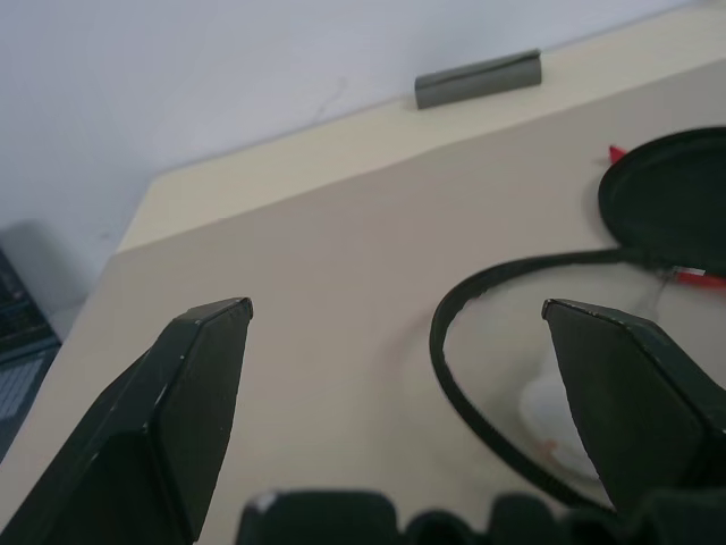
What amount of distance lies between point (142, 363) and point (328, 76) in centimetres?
67.4

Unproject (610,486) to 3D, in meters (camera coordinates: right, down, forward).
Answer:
(0.044, 0.037, 0.076)

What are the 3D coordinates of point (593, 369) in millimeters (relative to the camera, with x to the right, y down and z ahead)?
(45, 18, 83)

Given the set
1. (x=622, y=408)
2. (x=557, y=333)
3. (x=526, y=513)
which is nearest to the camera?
(x=526, y=513)

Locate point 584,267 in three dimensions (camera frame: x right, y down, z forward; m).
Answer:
(0.146, -0.006, 0.283)

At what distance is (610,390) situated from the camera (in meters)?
0.077

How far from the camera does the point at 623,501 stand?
0.239 feet

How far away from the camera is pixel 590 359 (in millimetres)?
85

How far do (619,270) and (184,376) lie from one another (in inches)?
11.10

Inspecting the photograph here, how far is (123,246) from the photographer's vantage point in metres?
0.553

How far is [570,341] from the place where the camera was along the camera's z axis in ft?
0.307

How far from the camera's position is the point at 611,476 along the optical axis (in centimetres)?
7.6

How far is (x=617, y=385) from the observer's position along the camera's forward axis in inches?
2.97

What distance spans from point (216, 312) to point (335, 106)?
2.163 ft

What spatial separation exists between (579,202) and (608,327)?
30.5 cm

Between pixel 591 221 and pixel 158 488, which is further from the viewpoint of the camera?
pixel 591 221

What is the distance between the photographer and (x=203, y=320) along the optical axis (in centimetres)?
7.7

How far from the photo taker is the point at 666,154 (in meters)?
0.342

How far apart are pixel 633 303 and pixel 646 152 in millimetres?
162

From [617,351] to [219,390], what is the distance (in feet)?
0.231

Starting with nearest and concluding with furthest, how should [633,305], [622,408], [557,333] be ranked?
[622,408]
[557,333]
[633,305]

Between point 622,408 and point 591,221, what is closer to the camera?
point 622,408

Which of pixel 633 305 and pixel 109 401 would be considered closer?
pixel 109 401
